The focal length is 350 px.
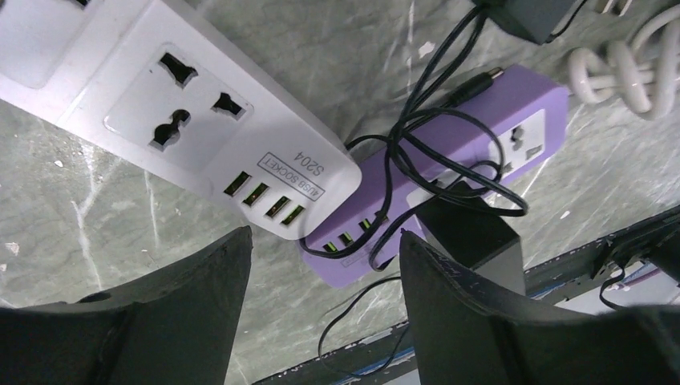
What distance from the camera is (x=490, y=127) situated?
0.555 ft

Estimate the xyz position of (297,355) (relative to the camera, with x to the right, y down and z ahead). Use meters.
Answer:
(-0.036, 0.139, 0.298)

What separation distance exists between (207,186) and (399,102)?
10.2 cm

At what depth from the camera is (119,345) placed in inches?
2.32

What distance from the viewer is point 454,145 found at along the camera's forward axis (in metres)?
0.17

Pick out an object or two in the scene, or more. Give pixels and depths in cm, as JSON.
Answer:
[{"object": "purple power strip", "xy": [513, 95], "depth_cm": 17.4}, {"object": "small label", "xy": [293, 172], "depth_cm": 14.1}, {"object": "white power strip", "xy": [200, 112], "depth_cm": 11.4}]

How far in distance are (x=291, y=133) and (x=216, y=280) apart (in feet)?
0.19

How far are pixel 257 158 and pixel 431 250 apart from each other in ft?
0.23

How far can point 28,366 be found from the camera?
0.151ft

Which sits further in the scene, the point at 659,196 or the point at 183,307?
the point at 659,196

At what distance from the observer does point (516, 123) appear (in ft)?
0.56

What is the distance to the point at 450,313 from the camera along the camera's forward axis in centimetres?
7.9

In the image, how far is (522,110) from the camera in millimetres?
168

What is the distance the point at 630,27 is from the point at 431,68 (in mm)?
139

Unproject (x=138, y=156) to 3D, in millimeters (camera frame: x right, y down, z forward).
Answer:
(-67, -13, 114)

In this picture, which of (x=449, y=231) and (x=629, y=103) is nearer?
(x=449, y=231)

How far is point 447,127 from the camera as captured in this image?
0.585 ft

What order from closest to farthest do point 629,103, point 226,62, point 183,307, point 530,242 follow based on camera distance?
point 183,307
point 226,62
point 629,103
point 530,242
